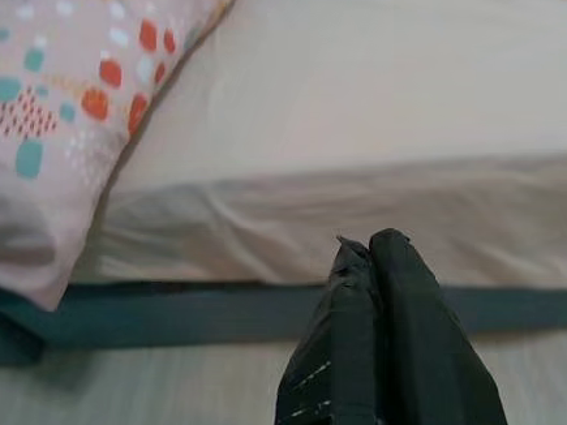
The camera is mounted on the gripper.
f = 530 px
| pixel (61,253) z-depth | 20.8 inches |
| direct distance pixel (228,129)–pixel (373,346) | 22.3 inches |
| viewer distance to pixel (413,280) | 3.2 inches |
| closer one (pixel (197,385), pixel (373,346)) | Pixel (373,346) |
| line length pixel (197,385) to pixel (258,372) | 4.1 inches |
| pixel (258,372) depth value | 35.0 inches |
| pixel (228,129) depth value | 24.4 inches |
